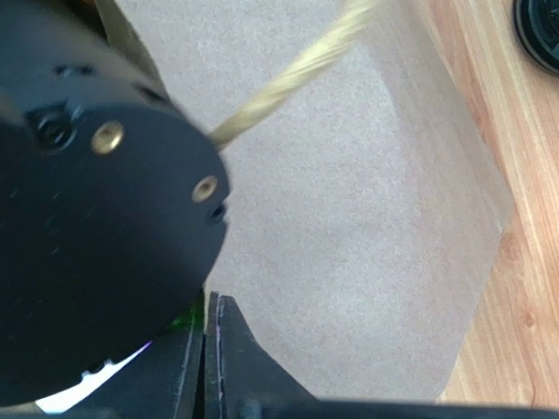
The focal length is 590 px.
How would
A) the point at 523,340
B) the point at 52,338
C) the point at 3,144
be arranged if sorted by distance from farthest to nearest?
the point at 523,340 > the point at 52,338 > the point at 3,144

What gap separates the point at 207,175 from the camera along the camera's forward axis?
85 mm

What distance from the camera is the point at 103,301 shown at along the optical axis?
0.09 meters

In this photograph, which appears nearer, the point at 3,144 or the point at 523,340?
the point at 3,144

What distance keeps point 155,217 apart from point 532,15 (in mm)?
346

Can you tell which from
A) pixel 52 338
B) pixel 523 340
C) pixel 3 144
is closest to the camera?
pixel 3 144

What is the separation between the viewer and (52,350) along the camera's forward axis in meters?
0.09

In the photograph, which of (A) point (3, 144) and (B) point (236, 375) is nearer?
(A) point (3, 144)

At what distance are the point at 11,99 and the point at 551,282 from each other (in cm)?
39.9

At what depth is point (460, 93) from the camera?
1.318 feet

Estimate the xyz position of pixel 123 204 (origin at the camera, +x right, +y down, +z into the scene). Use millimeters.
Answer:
(-21, -1, 78)

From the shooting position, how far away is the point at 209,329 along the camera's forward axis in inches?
4.59

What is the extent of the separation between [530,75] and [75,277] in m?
0.38

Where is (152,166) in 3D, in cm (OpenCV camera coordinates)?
(-1.7, -0.6, 7.8)

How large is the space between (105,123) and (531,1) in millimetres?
355

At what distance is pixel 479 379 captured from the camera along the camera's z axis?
1.344 ft

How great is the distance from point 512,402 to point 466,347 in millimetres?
47

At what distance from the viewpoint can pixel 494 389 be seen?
1.342 feet

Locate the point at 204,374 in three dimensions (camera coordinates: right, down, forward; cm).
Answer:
(-1.2, 2.7, 9.4)

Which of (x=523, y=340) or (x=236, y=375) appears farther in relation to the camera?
(x=523, y=340)

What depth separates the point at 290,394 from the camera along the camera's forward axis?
8.3 cm

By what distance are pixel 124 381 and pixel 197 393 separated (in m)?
0.01

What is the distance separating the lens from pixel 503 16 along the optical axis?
398mm
